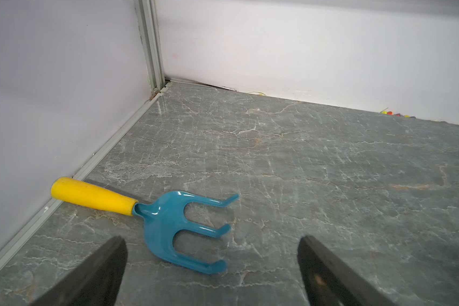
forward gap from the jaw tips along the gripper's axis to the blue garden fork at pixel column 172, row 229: 7.1 cm
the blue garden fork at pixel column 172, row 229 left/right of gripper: Left
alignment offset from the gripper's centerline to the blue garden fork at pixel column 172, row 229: Left by 4.0 cm / down by 7.6 cm
